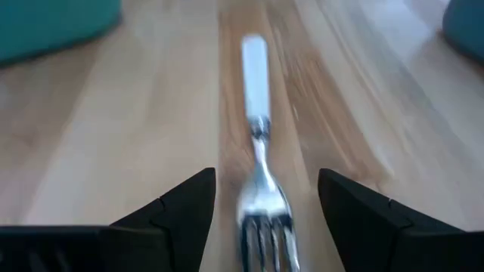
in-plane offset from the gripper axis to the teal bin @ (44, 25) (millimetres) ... left 143; up 68
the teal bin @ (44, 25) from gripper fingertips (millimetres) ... 178
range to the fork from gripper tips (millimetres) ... 16
